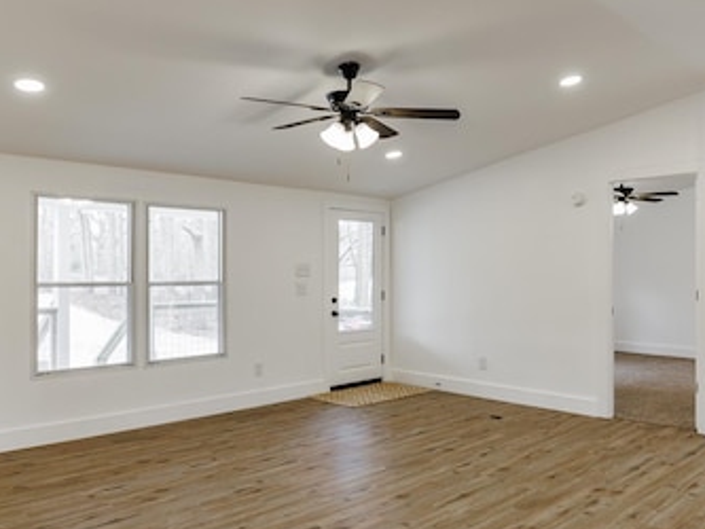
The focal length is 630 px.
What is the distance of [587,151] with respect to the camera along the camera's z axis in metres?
6.01

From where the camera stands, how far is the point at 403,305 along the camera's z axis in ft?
25.5

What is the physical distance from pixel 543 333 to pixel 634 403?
1.27m

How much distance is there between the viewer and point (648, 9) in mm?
3625

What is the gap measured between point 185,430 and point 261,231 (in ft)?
7.02

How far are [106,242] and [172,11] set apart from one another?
115 inches

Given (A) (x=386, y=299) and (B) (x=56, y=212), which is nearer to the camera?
(B) (x=56, y=212)

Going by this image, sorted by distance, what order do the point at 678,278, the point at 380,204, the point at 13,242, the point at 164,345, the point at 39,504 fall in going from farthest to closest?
the point at 678,278
the point at 380,204
the point at 164,345
the point at 13,242
the point at 39,504

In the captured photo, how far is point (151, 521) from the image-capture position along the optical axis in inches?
142

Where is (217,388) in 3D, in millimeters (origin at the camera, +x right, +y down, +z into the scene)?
(-1323, 1218, 6262)

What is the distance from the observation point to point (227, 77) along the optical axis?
4091 mm

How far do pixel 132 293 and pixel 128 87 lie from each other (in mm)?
2237

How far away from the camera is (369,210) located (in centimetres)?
768

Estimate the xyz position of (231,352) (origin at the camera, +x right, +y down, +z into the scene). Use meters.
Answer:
(-1.20, 0.88, 6.37)

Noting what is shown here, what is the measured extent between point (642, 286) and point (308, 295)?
6.00 metres

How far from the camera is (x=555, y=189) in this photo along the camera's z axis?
624cm

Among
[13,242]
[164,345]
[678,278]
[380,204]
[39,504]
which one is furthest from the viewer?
[678,278]

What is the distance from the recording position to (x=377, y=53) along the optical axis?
3.92m

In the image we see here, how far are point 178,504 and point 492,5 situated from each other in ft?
11.3

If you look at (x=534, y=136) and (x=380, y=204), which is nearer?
(x=534, y=136)

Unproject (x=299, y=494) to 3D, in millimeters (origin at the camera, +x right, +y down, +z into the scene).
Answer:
(-329, 1451, 4008)

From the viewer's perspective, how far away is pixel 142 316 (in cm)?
578

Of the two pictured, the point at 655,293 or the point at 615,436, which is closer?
the point at 615,436
